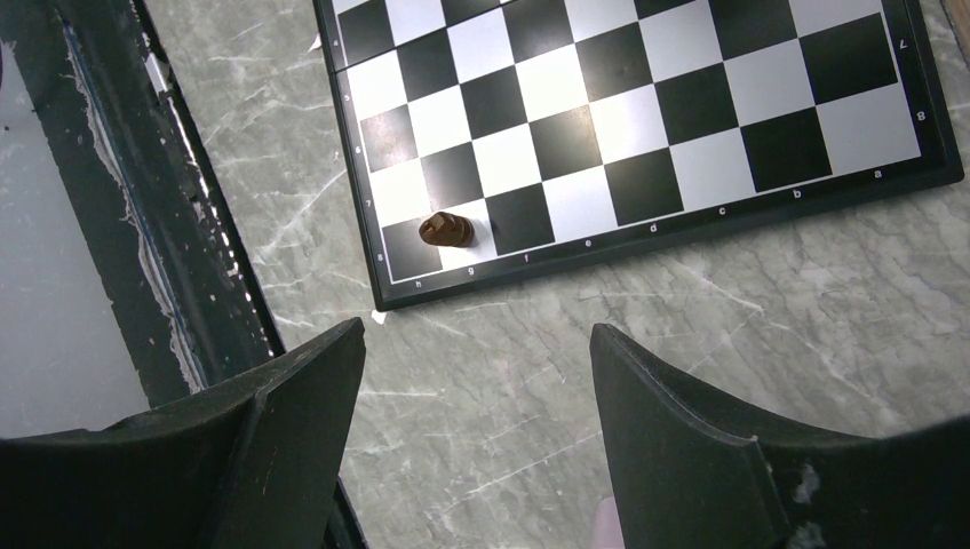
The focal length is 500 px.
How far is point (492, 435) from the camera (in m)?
0.28
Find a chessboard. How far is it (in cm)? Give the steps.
Pixel: (618, 126)
Endpoints: (347, 156), (926, 34)
Apparent size = sqrt((926 - 347)^2 + (156 - 34)^2) = 592 px
Real size ≈ 27.9 cm
Depth = focal length * real size / apparent size = 500 * 27.9 / 592 = 23.6 cm
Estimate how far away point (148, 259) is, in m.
0.35
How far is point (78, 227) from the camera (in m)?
0.37
